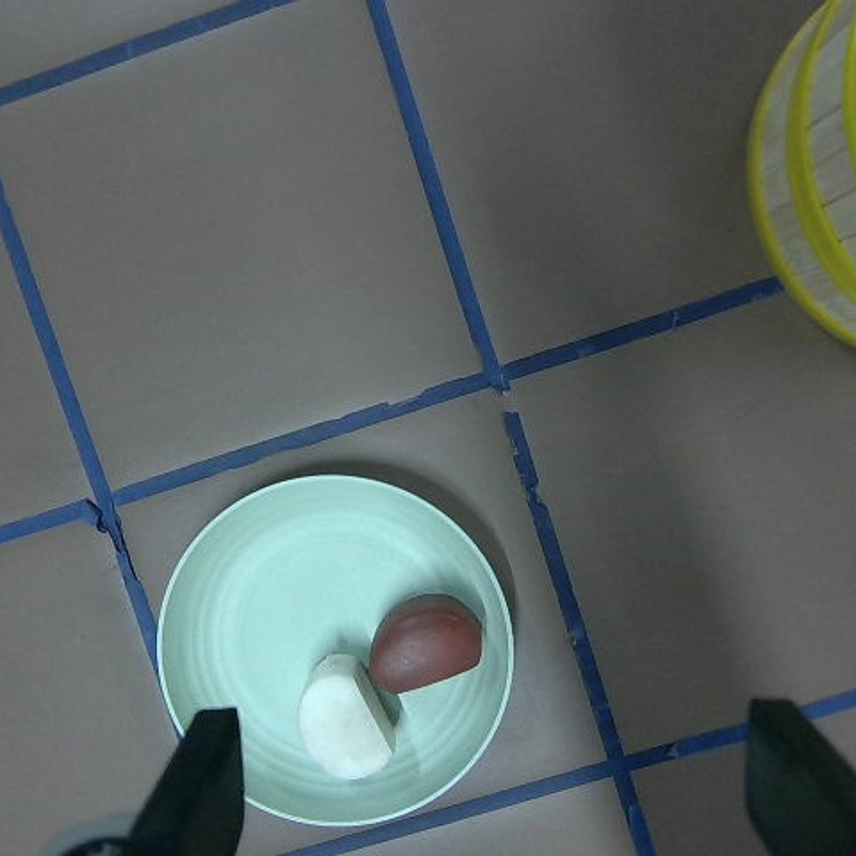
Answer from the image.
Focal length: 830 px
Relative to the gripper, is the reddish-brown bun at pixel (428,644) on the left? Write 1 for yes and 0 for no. 1
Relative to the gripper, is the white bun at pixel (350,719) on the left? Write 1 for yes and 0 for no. 1
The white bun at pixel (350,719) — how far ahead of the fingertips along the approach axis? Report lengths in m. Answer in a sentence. To be level with the white bun at pixel (350,719), the gripper must still advance 0.278 m.
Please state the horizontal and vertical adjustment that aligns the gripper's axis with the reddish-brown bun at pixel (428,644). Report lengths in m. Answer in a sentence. To center the reddish-brown bun at pixel (428,644) on the tool axis, the gripper moves 0.012 m left and 0.090 m down.
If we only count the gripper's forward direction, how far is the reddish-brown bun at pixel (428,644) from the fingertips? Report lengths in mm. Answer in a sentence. The reddish-brown bun at pixel (428,644) lies ahead of the gripper tips, along the gripper axis, by 278 mm.
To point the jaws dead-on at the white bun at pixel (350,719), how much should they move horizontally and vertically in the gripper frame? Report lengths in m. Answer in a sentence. To line the gripper up with the white bun at pixel (350,719) in its own frame, it should move 0.055 m left and 0.132 m down.
